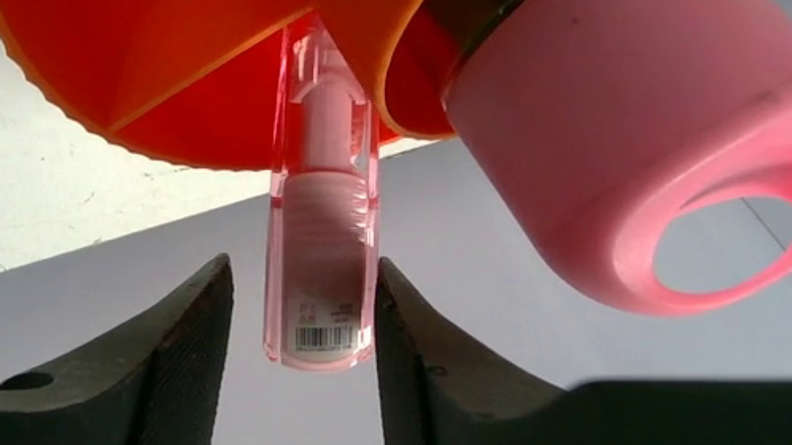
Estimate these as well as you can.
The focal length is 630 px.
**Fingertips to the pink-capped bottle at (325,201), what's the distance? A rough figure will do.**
3 cm in a straight line.

